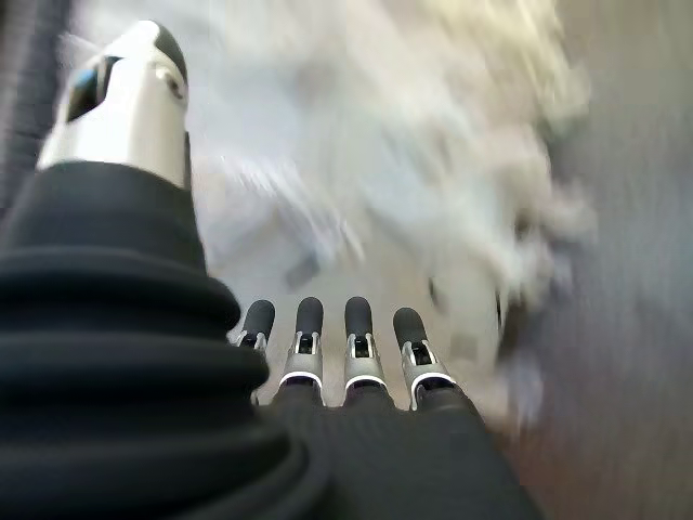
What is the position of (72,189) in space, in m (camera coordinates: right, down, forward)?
(-0.034, -0.007, 0.046)

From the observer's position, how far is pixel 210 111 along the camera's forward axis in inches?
7.21

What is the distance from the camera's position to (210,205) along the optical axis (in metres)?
0.175

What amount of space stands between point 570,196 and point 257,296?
0.978 feet

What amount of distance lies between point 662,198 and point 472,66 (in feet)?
0.599

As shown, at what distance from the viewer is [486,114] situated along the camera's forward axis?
0.252 m

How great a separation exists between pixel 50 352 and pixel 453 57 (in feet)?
0.923

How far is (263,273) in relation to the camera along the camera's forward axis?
0.189 m

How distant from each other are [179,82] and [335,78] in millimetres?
146

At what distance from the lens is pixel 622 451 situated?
265mm

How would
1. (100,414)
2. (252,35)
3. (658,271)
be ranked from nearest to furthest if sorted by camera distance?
(100,414) < (252,35) < (658,271)

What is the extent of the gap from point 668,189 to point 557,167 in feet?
0.264

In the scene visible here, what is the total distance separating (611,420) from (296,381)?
303 millimetres

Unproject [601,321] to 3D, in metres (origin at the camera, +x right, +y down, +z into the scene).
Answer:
(0.234, 0.069, 0.285)

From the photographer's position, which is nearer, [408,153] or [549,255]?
[408,153]

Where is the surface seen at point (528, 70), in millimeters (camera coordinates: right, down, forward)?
(179, -146, 294)

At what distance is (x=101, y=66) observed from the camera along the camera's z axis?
0.061 meters

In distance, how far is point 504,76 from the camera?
27.1 centimetres

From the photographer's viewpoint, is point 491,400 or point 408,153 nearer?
point 408,153

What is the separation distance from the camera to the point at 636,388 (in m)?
0.264

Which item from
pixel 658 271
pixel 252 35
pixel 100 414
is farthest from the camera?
pixel 658 271

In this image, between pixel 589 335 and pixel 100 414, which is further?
pixel 589 335

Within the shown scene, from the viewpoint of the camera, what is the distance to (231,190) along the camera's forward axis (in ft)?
0.580
